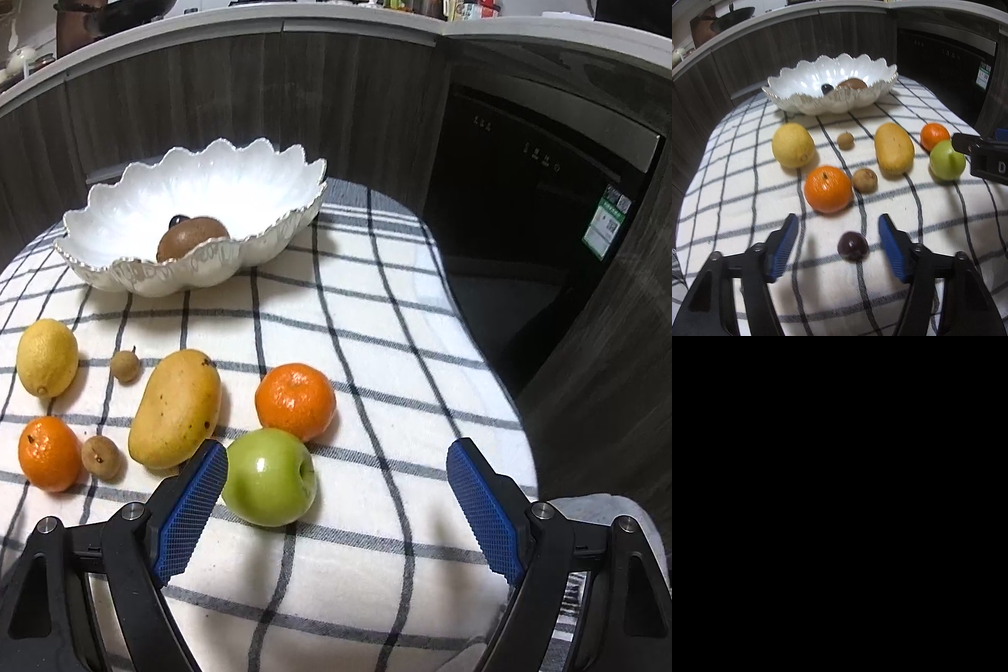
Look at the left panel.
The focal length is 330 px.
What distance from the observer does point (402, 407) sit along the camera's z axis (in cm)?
20.9

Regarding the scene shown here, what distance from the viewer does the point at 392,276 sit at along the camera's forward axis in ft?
0.995

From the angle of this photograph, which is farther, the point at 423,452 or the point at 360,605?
the point at 423,452

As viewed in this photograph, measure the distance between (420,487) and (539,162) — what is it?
0.474 m

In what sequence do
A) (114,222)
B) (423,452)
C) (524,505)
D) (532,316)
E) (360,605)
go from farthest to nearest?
1. (532,316)
2. (114,222)
3. (423,452)
4. (360,605)
5. (524,505)

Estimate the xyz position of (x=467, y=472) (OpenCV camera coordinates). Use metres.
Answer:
(0.040, 0.041, 0.090)

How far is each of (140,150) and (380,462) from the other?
93.6 cm

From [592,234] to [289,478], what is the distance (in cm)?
41.6

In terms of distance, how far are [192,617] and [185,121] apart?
3.029 feet

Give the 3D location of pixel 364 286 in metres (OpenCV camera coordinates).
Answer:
(0.025, -0.044, 0.291)

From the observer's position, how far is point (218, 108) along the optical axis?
0.642 m

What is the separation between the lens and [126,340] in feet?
0.767

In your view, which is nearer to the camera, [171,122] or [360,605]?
[360,605]

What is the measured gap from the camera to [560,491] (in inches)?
14.16

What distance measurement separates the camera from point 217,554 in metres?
0.138

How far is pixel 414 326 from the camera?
10.27 inches

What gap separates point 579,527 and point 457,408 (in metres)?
0.153

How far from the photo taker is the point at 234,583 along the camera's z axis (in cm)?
12.8

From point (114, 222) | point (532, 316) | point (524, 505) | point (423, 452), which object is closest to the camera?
point (524, 505)

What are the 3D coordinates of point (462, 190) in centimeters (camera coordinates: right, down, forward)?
(27.6, -32.1, 64.6)

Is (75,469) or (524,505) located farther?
(75,469)

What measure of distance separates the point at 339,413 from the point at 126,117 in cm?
91.3

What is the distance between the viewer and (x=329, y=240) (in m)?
0.339
